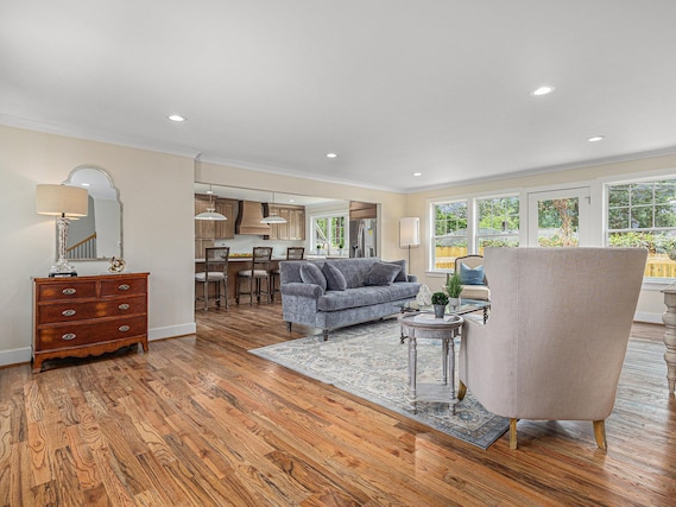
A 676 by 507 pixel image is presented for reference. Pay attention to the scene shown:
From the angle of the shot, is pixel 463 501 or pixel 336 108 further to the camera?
pixel 336 108

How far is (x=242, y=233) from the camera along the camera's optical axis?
9.19m

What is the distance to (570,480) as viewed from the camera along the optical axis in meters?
1.65

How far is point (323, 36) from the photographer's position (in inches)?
84.9

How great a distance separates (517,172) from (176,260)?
5376 mm

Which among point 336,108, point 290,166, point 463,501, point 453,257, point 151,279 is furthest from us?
point 453,257

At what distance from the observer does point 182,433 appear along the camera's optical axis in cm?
218

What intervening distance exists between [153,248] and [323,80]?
2.98 meters

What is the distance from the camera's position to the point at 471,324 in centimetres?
221

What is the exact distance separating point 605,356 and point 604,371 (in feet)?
0.27

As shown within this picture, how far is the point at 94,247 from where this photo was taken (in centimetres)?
410

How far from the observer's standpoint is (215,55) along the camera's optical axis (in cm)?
239

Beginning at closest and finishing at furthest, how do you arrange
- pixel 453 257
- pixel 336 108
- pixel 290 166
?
pixel 336 108, pixel 290 166, pixel 453 257

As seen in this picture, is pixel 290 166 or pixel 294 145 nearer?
pixel 294 145

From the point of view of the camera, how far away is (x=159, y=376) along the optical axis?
10.4 ft

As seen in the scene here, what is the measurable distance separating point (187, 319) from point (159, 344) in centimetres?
52

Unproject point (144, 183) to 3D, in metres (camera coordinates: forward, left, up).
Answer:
(4.38, 2.27, 0.83)

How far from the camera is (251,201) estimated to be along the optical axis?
9280 millimetres

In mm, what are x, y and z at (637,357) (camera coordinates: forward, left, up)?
(3402, -2905, -1012)

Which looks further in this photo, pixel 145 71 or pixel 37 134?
pixel 37 134

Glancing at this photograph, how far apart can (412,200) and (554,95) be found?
4.90 metres

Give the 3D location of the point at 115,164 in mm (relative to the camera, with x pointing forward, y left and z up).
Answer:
(4187, 2485, 1001)

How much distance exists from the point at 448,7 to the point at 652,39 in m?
1.34
